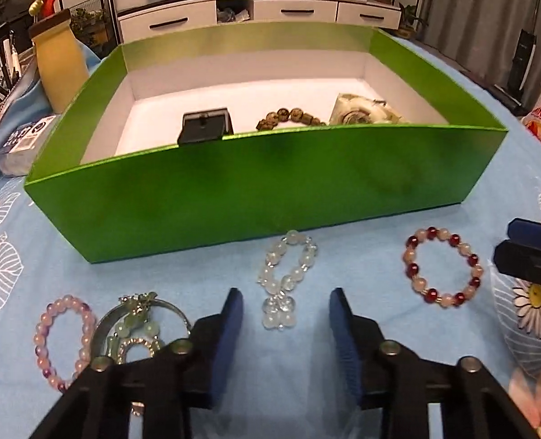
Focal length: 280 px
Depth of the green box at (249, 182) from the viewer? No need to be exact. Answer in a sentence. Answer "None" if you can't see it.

The z-distance from the camera to the green box at (249, 182) is 12 centimeters.

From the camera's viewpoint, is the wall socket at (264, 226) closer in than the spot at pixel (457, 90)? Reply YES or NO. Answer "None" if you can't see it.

None

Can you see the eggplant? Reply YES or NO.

NO

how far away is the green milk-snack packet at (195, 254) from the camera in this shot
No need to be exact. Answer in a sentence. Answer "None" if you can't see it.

None

